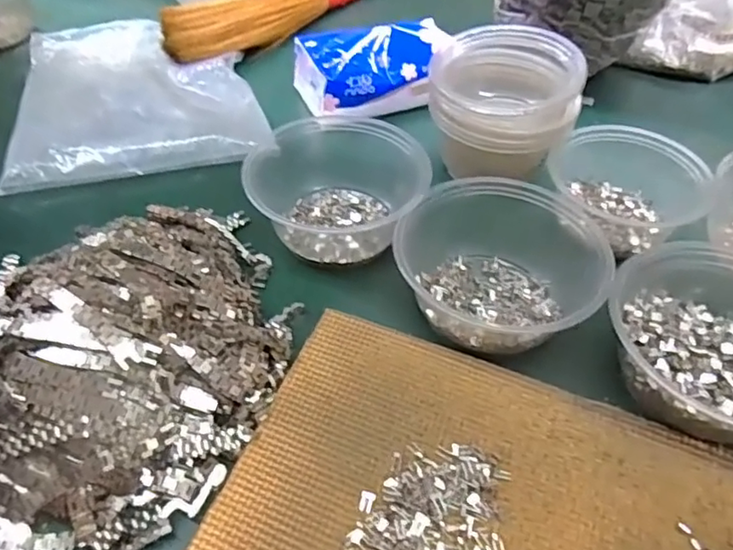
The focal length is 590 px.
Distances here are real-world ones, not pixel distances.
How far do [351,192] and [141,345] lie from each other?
0.233m

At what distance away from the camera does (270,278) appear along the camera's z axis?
17.53 inches

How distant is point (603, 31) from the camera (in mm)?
573

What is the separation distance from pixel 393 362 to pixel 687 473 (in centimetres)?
17.8

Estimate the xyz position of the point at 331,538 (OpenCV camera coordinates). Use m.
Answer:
(-0.019, 0.138, 0.313)

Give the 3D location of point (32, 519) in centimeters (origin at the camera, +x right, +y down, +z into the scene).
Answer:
(-18.2, 13.3, 31.9)

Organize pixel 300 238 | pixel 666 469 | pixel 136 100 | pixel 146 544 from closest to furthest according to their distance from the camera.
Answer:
pixel 146 544 < pixel 666 469 < pixel 300 238 < pixel 136 100

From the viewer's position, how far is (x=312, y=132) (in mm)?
557

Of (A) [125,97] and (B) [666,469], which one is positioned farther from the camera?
(A) [125,97]

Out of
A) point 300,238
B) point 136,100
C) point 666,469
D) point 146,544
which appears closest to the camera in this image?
point 146,544

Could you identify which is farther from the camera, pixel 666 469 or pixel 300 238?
pixel 300 238

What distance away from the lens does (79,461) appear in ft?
1.028

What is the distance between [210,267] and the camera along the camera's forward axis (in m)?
0.399

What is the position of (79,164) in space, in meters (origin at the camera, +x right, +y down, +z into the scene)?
(-0.247, -0.095, 0.500)

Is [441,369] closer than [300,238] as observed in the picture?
Yes

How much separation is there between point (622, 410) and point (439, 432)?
114 millimetres

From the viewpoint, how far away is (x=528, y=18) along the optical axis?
58.7cm

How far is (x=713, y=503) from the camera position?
0.338 m

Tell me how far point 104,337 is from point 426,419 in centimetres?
19.2

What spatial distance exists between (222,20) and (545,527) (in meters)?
0.548

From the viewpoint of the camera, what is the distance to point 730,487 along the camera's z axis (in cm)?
34.3

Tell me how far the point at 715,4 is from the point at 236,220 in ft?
1.762

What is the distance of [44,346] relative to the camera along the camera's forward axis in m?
0.322
